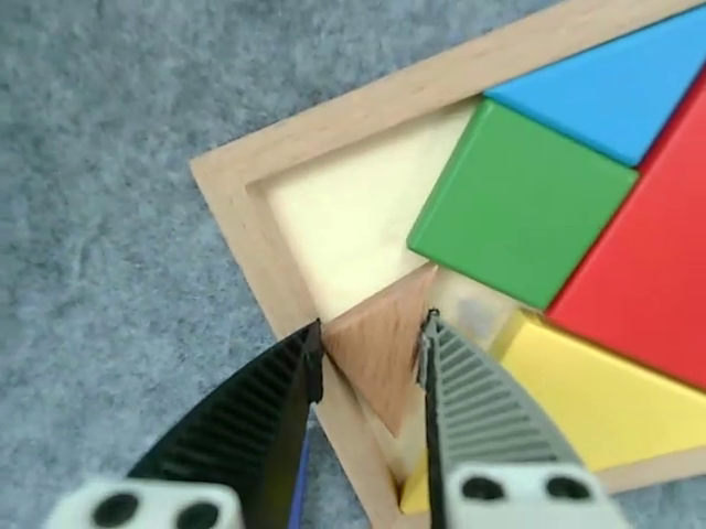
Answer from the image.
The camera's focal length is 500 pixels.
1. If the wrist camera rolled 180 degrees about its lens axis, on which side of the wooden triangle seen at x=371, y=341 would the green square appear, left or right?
left
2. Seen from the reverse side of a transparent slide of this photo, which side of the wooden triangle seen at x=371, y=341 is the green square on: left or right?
left
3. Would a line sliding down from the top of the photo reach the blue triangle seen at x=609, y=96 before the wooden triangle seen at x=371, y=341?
yes
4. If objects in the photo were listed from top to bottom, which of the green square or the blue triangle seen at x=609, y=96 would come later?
the green square
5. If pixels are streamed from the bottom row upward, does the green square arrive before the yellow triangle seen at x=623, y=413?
no
